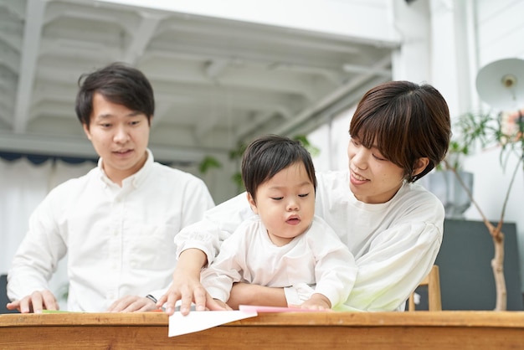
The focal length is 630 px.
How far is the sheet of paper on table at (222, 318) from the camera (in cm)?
91.2
